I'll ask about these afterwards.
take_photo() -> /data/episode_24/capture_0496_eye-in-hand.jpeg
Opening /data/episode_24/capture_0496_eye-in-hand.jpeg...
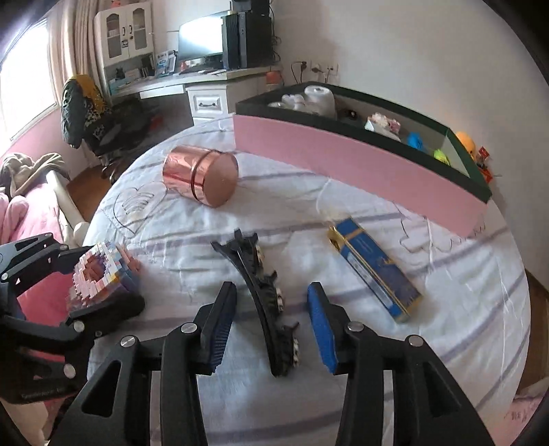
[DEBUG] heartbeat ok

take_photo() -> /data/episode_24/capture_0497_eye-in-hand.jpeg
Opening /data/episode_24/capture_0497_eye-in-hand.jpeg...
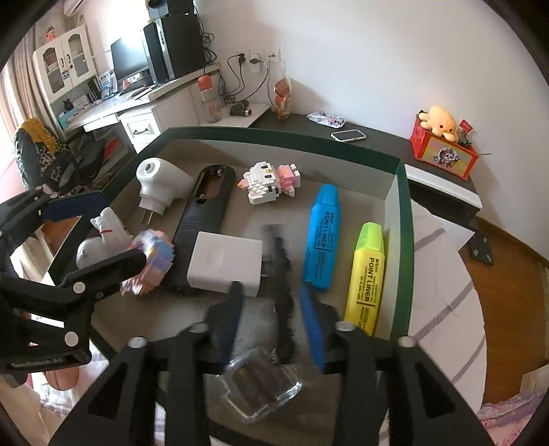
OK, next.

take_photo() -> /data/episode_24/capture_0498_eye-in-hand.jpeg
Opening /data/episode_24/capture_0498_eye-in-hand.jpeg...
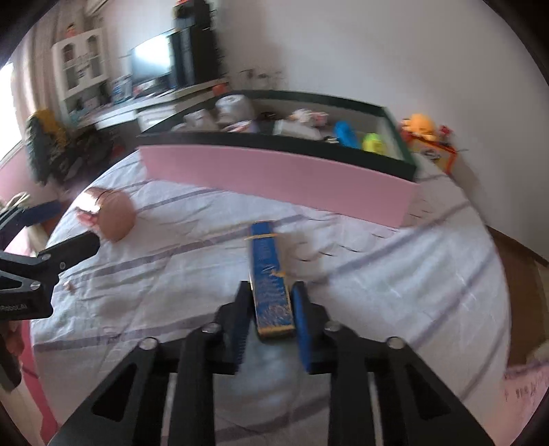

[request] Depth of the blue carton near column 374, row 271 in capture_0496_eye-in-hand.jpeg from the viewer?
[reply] About 0.112 m.
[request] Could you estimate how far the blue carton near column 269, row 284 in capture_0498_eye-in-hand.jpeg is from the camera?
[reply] About 0.110 m.
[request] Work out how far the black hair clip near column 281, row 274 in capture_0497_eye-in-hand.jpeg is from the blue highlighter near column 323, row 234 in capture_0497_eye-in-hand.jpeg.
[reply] About 0.045 m.
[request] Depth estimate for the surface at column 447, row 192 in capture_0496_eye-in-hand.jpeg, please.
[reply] About 0.132 m.
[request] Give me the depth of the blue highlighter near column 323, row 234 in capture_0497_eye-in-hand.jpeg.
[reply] About 0.160 m.
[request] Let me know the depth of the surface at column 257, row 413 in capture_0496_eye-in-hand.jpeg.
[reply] About 0.072 m.
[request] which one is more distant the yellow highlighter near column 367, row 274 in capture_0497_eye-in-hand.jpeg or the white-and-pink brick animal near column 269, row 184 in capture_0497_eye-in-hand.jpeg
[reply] The white-and-pink brick animal.
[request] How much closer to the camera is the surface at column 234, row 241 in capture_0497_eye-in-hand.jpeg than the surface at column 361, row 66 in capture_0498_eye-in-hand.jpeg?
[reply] 0.623 m.
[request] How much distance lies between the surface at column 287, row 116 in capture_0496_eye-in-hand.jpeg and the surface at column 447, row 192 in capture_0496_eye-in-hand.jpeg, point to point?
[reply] About 0.159 m.
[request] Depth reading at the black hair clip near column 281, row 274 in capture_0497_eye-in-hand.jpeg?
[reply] About 0.152 m.
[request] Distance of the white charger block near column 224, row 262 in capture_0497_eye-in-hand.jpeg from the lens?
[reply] About 0.136 m.
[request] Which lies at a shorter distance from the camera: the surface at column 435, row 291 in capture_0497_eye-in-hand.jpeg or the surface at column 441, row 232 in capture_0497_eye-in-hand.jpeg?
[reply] The surface at column 435, row 291 in capture_0497_eye-in-hand.jpeg.
